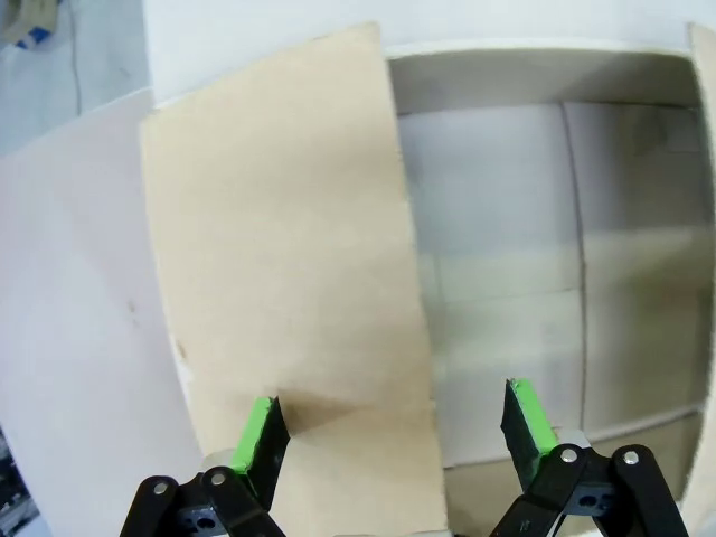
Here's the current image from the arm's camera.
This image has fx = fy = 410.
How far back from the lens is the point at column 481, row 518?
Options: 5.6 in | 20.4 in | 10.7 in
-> 10.7 in
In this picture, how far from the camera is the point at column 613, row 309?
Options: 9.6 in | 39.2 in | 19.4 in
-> 9.6 in
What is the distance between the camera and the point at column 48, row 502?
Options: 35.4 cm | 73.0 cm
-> 35.4 cm
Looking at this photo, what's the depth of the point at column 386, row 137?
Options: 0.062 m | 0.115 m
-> 0.115 m
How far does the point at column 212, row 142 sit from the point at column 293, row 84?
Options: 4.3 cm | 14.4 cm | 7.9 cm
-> 4.3 cm
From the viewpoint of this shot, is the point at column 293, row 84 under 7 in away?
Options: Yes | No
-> Yes
